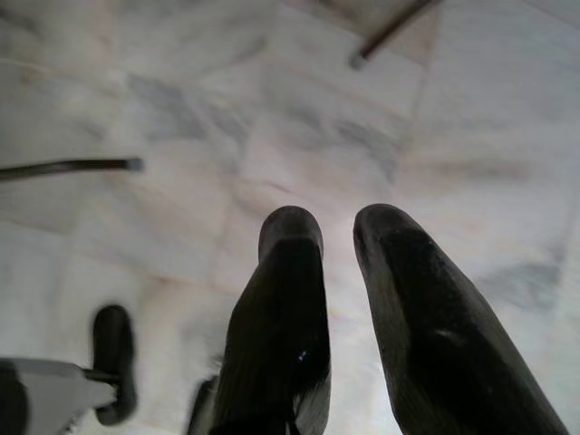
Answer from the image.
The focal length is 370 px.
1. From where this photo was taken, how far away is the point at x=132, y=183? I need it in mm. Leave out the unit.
671
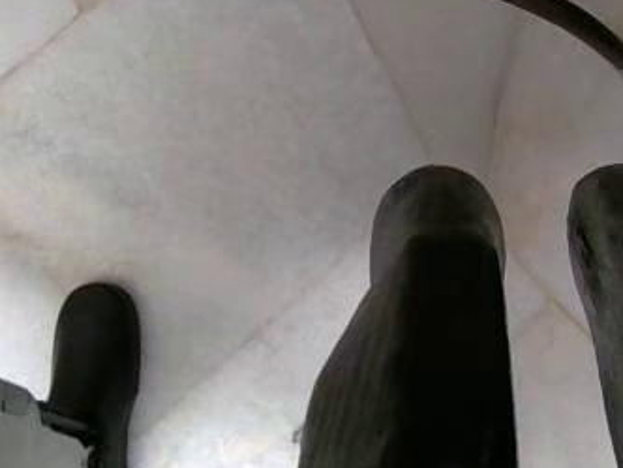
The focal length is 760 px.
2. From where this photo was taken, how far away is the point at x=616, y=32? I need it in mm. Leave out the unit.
638
